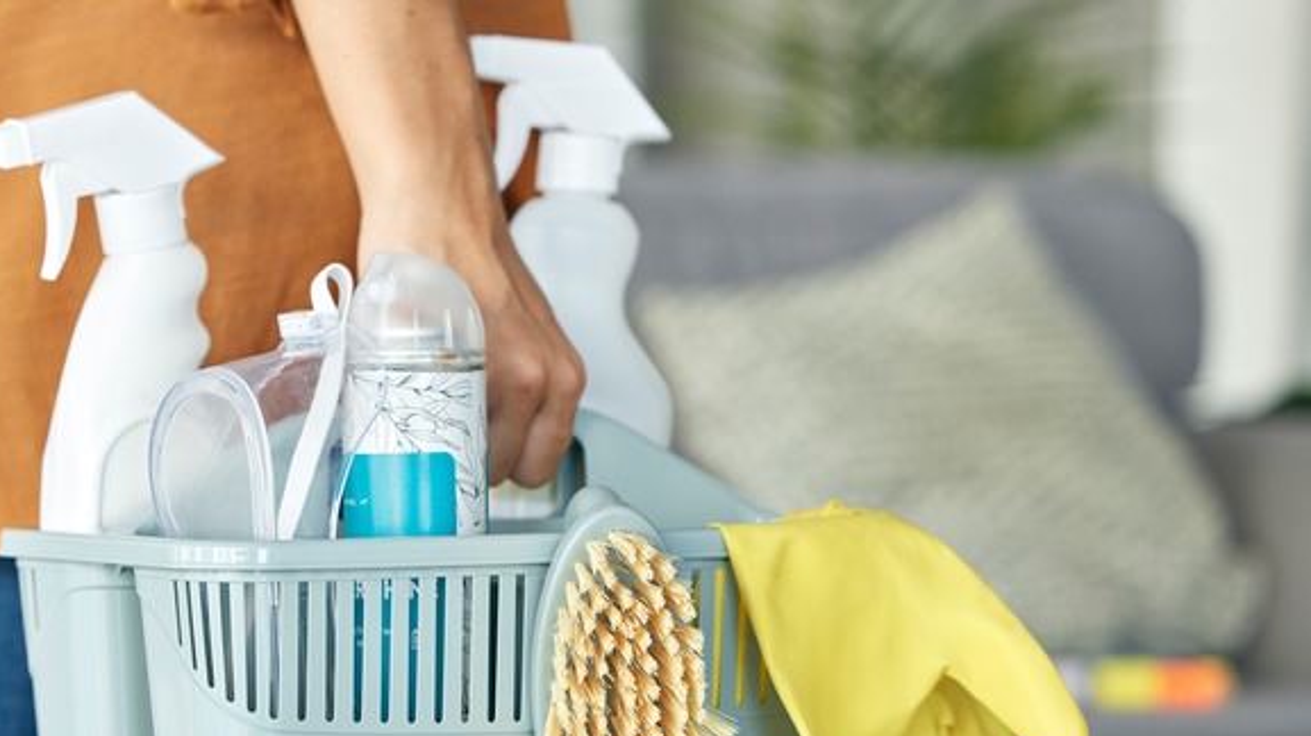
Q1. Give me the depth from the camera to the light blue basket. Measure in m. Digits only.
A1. 1.2

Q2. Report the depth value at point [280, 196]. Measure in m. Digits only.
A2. 1.3

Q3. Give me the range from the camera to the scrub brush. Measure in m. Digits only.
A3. 1.2

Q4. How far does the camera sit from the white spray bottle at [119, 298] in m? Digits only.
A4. 1.3

